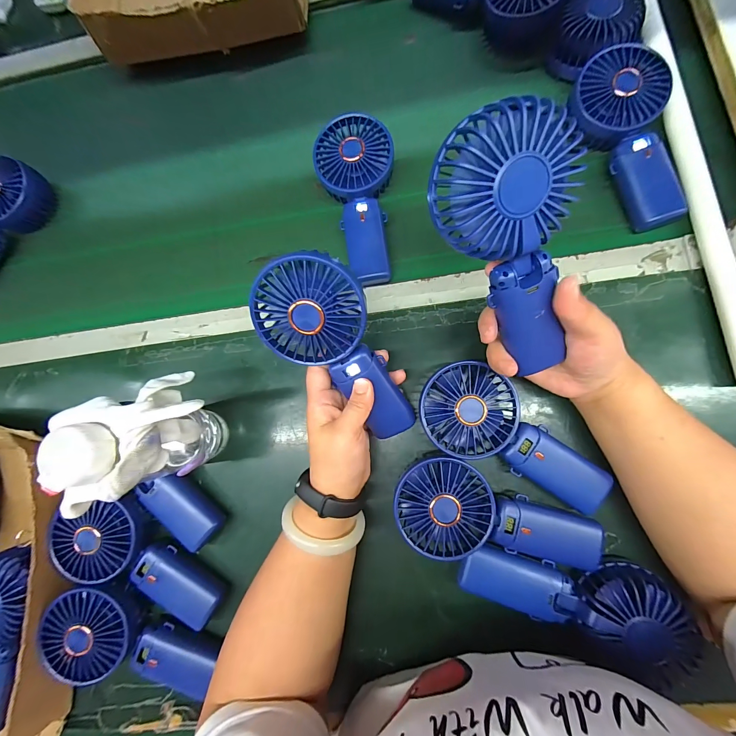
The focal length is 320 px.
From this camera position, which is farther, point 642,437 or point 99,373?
point 99,373

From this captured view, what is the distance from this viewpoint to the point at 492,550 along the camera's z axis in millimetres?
298

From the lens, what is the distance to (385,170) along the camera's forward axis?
1.150ft

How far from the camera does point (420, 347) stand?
352 mm

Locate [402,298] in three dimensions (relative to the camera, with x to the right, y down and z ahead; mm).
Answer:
(38, -78, 362)

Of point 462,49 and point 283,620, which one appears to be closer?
point 283,620

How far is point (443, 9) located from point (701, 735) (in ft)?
2.20

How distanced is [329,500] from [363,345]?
0.439 feet

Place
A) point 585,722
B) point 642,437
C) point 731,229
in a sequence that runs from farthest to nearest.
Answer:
point 731,229, point 642,437, point 585,722

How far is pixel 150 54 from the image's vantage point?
42.8 centimetres

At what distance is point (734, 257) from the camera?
0.30 metres

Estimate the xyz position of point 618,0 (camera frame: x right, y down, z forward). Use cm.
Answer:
(25.5, -37.4, 33.0)

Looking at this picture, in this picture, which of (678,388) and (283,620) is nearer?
(283,620)

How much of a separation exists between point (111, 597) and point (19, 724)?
120 mm

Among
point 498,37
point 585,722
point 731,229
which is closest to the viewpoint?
point 585,722

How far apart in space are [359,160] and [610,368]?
31.5cm

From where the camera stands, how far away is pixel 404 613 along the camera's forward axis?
0.33 m

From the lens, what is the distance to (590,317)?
8.90 inches

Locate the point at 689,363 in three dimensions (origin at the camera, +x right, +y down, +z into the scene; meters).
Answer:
(0.314, -0.005, 0.317)

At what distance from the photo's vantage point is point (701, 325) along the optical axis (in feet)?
1.04

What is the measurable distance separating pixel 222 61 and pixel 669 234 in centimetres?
59.3

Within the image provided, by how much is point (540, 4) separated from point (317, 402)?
0.48 metres

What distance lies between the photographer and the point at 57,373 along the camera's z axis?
0.39 m
